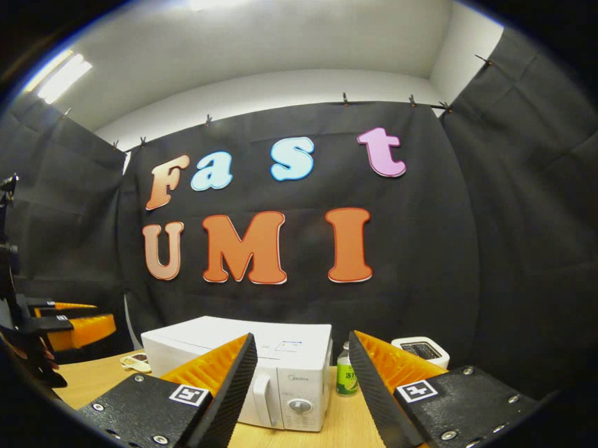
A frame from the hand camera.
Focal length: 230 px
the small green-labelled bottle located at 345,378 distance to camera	0.43 m
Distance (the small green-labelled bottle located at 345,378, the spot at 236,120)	1.31 m
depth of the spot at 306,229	0.81 m
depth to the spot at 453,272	0.66 m
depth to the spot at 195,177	0.97 m
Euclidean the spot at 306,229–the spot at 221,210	0.38 m
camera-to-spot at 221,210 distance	0.90 m
